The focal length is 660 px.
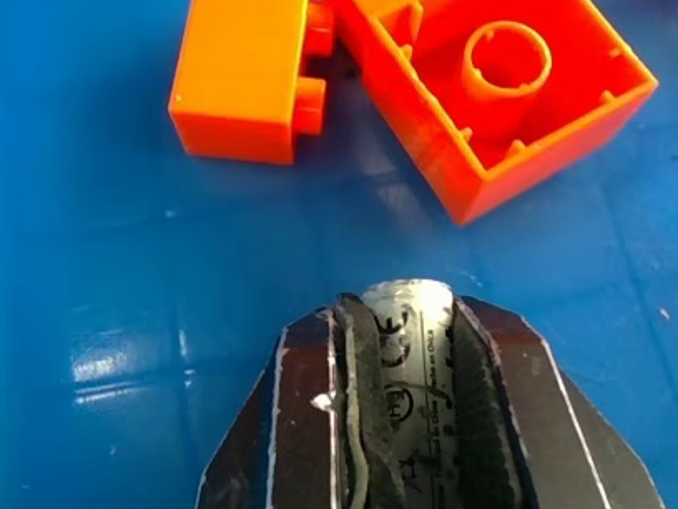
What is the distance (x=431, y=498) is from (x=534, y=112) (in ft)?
0.23

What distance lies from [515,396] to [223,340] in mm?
53

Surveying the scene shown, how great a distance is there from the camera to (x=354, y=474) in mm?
67

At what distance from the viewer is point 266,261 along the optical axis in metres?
0.11

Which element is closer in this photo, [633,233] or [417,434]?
[417,434]

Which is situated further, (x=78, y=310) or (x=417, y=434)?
(x=78, y=310)

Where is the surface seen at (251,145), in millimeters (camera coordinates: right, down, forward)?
(-15, -19, 112)

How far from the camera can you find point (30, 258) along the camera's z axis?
0.364 feet

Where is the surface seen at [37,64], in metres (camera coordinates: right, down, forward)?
(-0.057, -0.036, 0.123)

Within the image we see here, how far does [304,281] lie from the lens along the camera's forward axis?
4.38 inches

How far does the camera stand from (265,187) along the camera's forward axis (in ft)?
0.38

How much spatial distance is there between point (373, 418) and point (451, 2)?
7.4 cm

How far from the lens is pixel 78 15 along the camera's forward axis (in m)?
0.13

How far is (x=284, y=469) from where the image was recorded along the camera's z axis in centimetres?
6.2

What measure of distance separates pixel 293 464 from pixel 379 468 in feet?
0.03

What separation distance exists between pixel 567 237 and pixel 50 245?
9.0cm

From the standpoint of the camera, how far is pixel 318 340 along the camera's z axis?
0.08 metres

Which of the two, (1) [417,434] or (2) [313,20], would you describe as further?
(2) [313,20]

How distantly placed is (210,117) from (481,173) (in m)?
0.04

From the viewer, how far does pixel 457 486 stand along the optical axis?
0.08 m

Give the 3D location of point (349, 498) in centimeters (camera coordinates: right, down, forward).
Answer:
(0.1, 2.4, 6.5)
